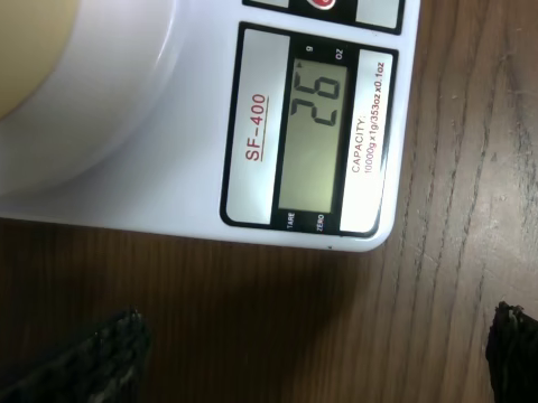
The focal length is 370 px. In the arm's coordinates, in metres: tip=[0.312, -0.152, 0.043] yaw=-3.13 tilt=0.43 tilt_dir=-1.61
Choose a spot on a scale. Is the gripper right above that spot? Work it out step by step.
Scale: pixel (256, 161)
Where the gripper would land: (316, 281)
Gap right in the picture ≈ -0.021 m
Gap up in the picture ≈ 0.046 m
Picture right, in the arm's axes = (cos(yaw), sin(yaw)) = (cos(-3.13), sin(-3.13)) = (-1.000, -0.012)
Picture up, in the arm's axes = (-sin(yaw), cos(yaw)) = (0.012, -1.000)
Move = gap right * picture right + gap up * picture up = -0.021 * (-1.000, -0.012) + 0.046 * (0.012, -1.000) = (0.022, -0.046) m
New position = tip + move = (0.312, -0.152) + (0.022, -0.046) = (0.334, -0.198) m
Length of the move = sqrt(0.022^2 + (-0.046)^2) = 0.051 m
Lined up (within 0.02 m)? 0.051 >= 0.02, so no
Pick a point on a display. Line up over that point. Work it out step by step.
Display: pixel (317, 91)
Where the gripper would land: (316, 281)
Gap right in the picture ≈ -0.001 m
Gap up in the picture ≈ 0.072 m
Picture right, in the arm's axes = (cos(yaw), sin(yaw)) = (cos(-3.13), sin(-3.13)) = (-1.000, -0.012)
Picture up, in the arm's axes = (-sin(yaw), cos(yaw)) = (0.012, -1.000)
Move = gap right * picture right + gap up * picture up = -0.001 * (-1.000, -0.012) + 0.072 * (0.012, -1.000) = (0.002, -0.072) m
New position = tip + move = (0.312, -0.152) + (0.002, -0.072) = (0.314, -0.224) m
Length of the move = sqrt(0.002^2 + (-0.072)^2) = 0.072 m
Lined up to begin with (within 0.02 m)? 0.072 >= 0.02, so no
